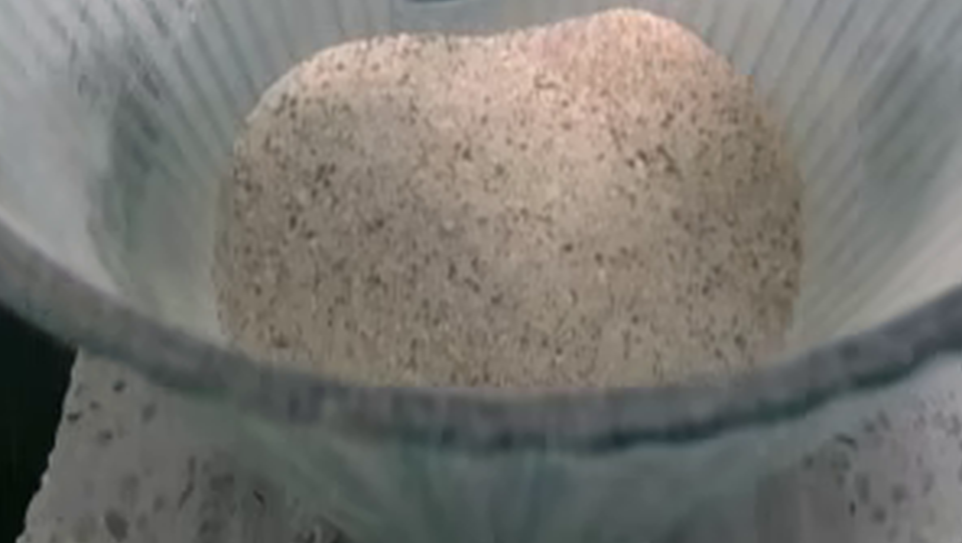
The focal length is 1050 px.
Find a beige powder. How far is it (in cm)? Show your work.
Position in the image: (511, 203)
Edges: (222, 215), (797, 190)
Apparent span = sqrt((797 - 222)^2 + (215 - 190)^2) = 576 px
True span ≈ 8.5 cm
Distance from the camera = focal length * true span / apparent span = 1050 * 8.5 / 576 = 15.5 cm
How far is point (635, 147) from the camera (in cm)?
16.1
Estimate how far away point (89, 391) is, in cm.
15.5
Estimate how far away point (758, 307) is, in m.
0.149
